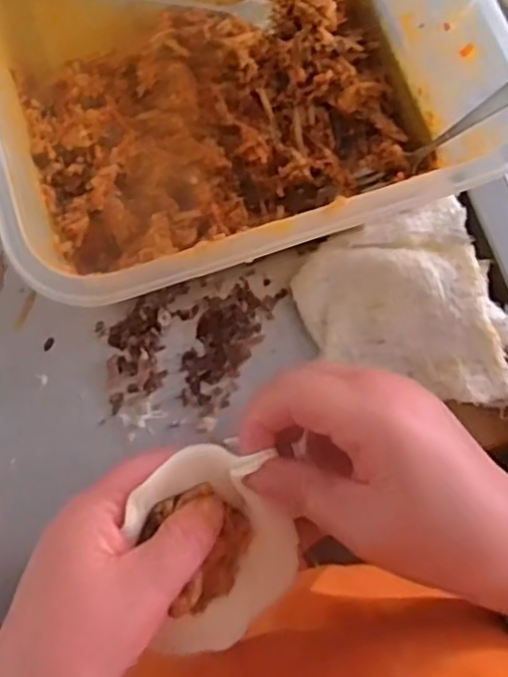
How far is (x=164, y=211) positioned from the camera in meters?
0.402

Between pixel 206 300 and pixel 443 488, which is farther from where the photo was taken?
pixel 206 300

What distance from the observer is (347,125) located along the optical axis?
0.455m

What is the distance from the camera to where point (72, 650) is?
0.270 meters

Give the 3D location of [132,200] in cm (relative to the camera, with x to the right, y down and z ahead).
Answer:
(-7.4, -8.4, 40.7)

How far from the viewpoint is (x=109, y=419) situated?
43.1cm

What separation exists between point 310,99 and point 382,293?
13.6 centimetres

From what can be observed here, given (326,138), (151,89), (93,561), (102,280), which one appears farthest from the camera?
(326,138)

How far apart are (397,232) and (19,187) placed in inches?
8.65

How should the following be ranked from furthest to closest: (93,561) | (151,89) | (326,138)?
(326,138), (151,89), (93,561)

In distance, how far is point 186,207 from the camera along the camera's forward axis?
1.361 feet

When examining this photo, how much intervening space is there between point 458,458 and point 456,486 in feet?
0.039

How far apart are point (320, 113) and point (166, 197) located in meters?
0.122

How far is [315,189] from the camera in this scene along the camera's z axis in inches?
17.49

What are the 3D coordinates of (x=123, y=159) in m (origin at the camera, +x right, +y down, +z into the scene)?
(-0.080, -0.110, 0.406)

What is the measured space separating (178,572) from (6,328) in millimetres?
213

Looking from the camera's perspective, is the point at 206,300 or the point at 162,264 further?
the point at 206,300

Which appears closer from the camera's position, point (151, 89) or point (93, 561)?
point (93, 561)

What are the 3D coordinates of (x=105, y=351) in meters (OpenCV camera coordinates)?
(-0.094, 0.007, 0.433)

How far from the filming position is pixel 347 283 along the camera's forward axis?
0.428 meters

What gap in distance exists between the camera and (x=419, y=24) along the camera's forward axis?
396 mm

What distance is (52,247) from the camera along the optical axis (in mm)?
369

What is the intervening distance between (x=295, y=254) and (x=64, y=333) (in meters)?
0.157
